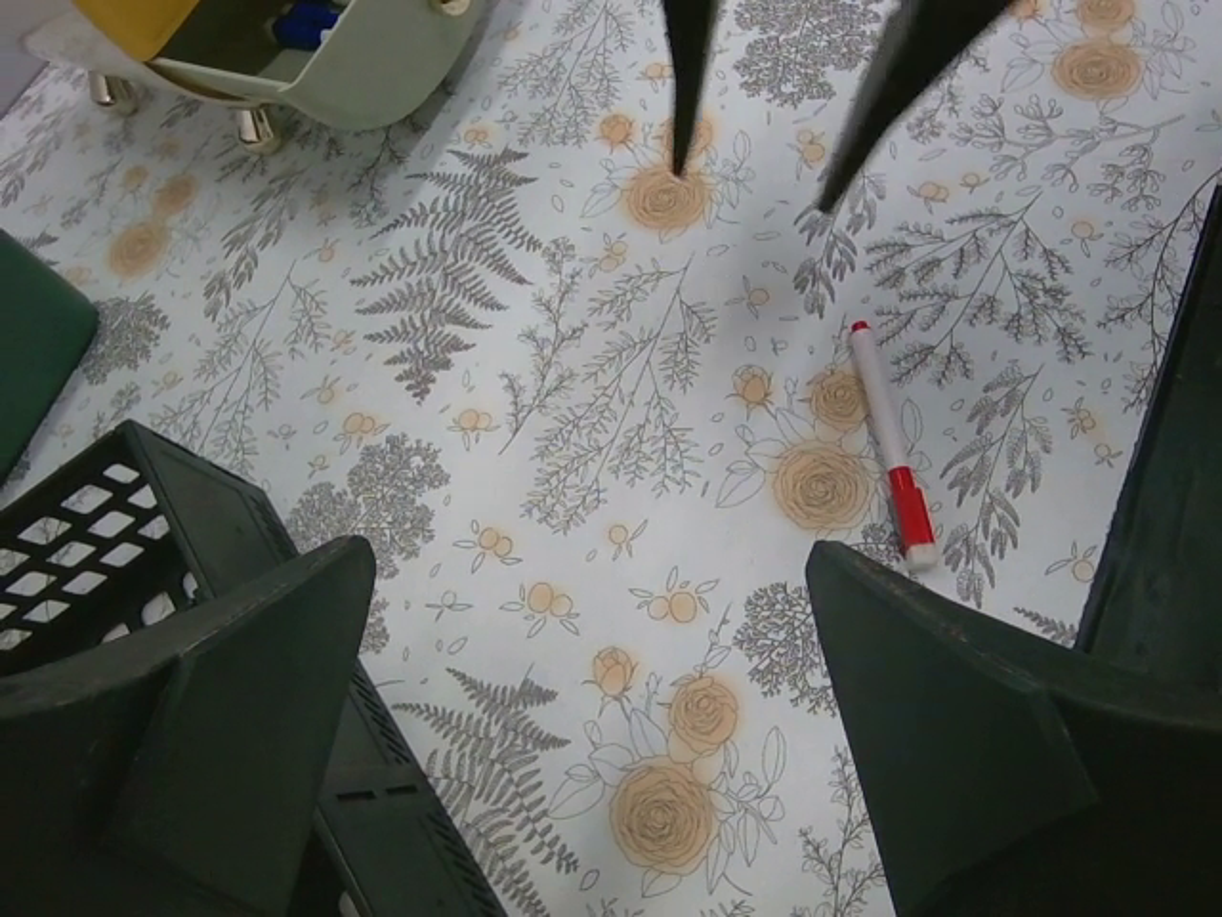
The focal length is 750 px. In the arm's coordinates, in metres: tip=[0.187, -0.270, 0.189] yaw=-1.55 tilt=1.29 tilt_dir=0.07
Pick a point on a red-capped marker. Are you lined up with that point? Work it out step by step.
Red-capped marker: at (919, 543)
Where the gripper would land, going straight down: (659, 673)
Error right in the picture ≈ 0.103 m
Error up in the picture ≈ 0.045 m
Picture right, in the arm's axes = (cos(yaw), sin(yaw)) = (cos(-1.55), sin(-1.55)) = (0.021, -1.000)
Picture up, in the arm's axes = (-sin(yaw), cos(yaw)) = (1.000, 0.021)
Move = error right × picture right + error up × picture up = 0.103 × (0.021, -1.000) + 0.045 × (1.000, 0.021) = (0.047, -0.102) m
Goal = tip + move = (0.187, -0.270) + (0.047, -0.102) = (0.234, -0.372) m
Length of the move = √(0.047² + (-0.102)²) = 0.112 m
Lined up (within 0.02 m)? 0.112 ≥ 0.02, so no
